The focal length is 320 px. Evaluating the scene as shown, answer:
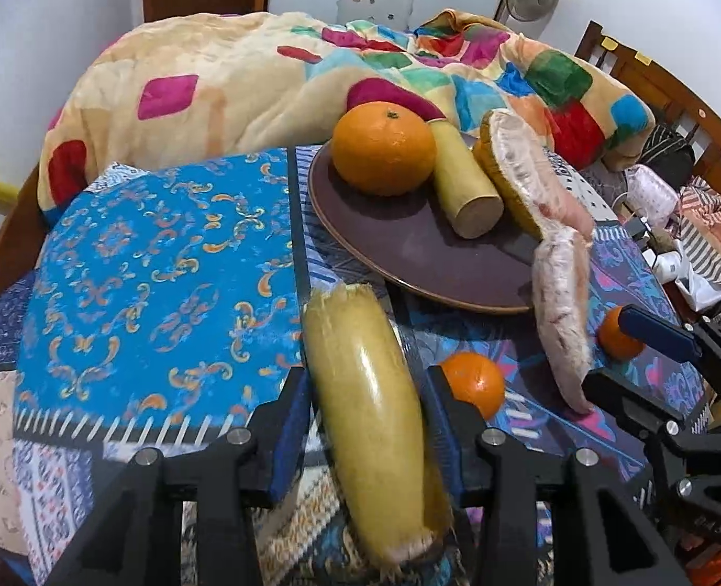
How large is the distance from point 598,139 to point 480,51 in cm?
41.7

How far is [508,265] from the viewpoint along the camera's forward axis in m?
0.184

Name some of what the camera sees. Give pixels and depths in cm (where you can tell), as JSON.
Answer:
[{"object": "colourful blanket", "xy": [261, 72], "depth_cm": 37.1}, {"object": "pomelo wedge", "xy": [529, 171], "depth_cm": 16.9}, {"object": "wooden headboard", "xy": [681, 109]}, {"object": "brown plate", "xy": [419, 249], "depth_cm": 18.3}]

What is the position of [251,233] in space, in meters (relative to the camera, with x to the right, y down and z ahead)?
(-0.065, -0.035, 0.182)

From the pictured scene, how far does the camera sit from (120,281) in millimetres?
152

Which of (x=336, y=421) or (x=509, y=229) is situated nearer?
(x=336, y=421)

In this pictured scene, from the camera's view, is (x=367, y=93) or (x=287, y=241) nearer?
(x=287, y=241)

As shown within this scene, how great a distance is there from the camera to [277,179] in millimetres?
213

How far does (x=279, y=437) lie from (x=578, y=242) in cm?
16.2

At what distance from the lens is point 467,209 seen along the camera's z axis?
17.3 cm

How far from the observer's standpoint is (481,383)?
118 millimetres

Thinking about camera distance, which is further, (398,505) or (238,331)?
(238,331)

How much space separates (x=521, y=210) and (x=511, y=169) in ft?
0.083

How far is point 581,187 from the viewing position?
0.267 m

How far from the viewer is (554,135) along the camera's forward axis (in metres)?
0.472

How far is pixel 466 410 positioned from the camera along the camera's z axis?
0.088m

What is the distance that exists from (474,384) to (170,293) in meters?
0.156

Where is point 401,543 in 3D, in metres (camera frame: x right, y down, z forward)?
(0.013, 0.082, 0.081)
